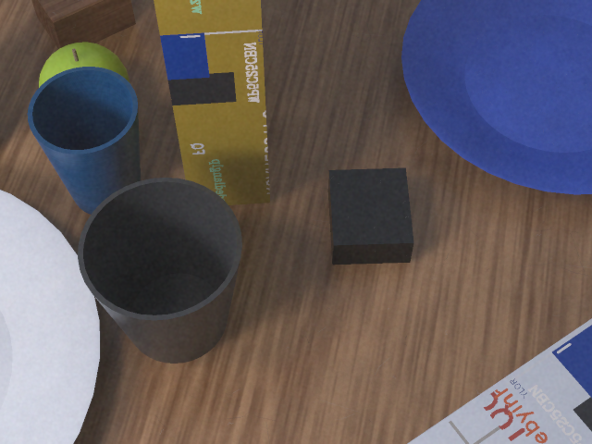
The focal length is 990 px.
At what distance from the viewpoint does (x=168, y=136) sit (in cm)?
69.2

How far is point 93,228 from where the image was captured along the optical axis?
0.556 m

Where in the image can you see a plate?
(549, 88)

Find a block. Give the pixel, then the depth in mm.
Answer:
(370, 216), 628 mm

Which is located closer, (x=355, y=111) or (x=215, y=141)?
(x=215, y=141)

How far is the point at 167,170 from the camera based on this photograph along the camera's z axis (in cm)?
67.7

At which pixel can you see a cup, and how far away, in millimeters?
[164,265], 623 millimeters

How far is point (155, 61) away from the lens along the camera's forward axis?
72.8 cm

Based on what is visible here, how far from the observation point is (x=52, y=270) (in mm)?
618

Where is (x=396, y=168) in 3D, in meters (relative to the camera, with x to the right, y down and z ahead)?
(0.065, -0.035, 0.647)

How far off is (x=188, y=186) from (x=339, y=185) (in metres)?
0.117

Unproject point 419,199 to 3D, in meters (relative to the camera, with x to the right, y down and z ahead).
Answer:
(0.083, -0.015, 0.665)

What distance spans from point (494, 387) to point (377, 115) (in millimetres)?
218

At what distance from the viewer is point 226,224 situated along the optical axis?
1.850 feet

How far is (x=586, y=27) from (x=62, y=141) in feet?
1.283

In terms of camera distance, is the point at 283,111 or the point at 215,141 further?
the point at 283,111

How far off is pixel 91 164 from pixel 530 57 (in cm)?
33.2

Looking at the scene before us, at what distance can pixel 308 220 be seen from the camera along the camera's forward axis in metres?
0.656

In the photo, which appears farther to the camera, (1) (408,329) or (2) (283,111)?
(2) (283,111)

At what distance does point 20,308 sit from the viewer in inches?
24.22
